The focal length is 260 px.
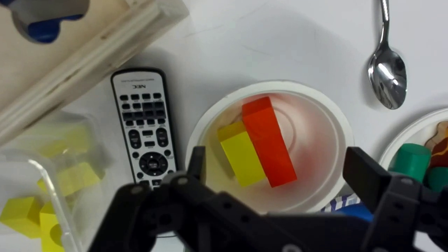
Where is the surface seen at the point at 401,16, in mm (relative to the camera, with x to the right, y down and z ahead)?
(168, -106, 246)

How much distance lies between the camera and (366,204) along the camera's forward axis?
135mm

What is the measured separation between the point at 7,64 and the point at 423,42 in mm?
334

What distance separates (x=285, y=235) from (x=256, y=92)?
0.14 meters

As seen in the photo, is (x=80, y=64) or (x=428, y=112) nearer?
(x=80, y=64)

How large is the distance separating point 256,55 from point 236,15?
0.139 feet

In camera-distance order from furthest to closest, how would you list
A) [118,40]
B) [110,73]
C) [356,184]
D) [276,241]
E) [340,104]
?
[340,104] → [110,73] → [356,184] → [118,40] → [276,241]

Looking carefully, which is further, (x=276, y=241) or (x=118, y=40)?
(x=118, y=40)

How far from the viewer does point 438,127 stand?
0.954 feet

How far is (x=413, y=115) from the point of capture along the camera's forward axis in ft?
0.94

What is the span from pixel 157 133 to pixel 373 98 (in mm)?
233

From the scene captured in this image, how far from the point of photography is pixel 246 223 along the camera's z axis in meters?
0.08

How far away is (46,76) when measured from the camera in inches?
4.57

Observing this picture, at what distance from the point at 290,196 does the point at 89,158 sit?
220 millimetres

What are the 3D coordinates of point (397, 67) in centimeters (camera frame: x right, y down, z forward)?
(16.7, -5.8, 25.1)

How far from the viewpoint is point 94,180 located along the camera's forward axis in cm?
28.0

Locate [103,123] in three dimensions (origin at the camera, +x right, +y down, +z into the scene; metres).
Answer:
(-0.132, -0.004, 0.277)

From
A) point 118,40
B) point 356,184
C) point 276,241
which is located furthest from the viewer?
point 356,184

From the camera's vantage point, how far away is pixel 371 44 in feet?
0.84

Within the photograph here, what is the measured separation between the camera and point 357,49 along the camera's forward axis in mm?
257

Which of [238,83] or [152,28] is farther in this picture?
[238,83]

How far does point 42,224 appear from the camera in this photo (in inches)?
10.93

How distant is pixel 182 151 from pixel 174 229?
0.18 metres
